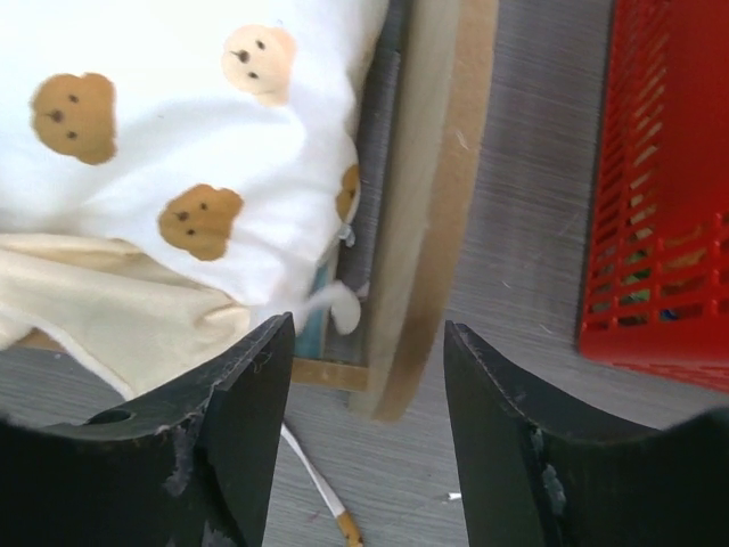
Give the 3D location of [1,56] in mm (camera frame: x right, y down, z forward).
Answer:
(-148, -89, 203)

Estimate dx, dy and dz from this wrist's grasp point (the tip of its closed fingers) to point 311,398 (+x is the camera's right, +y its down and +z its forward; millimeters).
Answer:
(-40, 75, 218)

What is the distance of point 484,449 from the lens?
0.094 m

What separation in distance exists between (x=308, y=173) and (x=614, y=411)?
0.311 metres

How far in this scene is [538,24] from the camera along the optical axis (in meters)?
0.469

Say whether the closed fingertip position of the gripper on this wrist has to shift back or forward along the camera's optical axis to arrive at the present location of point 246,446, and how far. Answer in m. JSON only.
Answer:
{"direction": "back", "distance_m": 0.052}

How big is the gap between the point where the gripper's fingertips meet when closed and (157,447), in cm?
9.4

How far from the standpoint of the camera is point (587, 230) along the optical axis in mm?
422

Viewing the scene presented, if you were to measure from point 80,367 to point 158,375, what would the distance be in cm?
15.6

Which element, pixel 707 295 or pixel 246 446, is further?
pixel 707 295

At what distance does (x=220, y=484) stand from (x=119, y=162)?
181 millimetres

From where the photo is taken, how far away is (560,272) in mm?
410

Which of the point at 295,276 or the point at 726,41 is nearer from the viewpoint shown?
the point at 295,276

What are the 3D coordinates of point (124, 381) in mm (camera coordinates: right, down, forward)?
(-116, 52, 241)

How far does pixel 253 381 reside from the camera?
103 millimetres

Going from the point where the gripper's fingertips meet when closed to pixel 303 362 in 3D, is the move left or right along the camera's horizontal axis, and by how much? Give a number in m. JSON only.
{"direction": "left", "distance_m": 0.031}

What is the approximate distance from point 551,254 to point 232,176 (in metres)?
0.288

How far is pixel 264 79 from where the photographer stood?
0.761 ft

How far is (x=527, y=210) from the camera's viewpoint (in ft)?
1.381

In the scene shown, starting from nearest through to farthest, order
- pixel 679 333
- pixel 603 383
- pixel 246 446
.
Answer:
pixel 246 446 < pixel 679 333 < pixel 603 383

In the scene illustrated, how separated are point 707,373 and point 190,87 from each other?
31.5 cm

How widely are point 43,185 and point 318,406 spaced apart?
0.748 ft

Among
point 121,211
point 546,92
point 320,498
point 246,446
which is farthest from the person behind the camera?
point 546,92

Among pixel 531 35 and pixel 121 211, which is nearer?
pixel 121 211

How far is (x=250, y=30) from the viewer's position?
0.757ft

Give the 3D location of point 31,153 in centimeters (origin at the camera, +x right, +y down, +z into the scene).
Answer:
(-14.3, -5.1, 21.3)

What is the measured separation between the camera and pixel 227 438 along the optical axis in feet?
0.280
